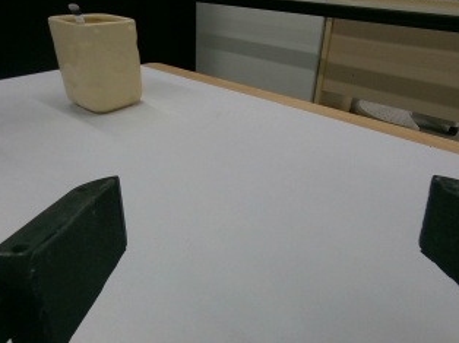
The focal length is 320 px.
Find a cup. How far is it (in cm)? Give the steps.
Pixel: (95, 48)
Endpoints: (59, 66), (138, 57)
Span in pixels = √((138 − 59)² + (66 − 57)²) = 80 px
Actual span ≈ 9.9 cm
Distance from the camera = focal length × actual span / span in pixels = 320 × 9.9 / 80 = 39.6 cm
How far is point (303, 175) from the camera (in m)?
0.310
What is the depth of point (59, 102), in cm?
44.2
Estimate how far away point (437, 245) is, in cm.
8.3
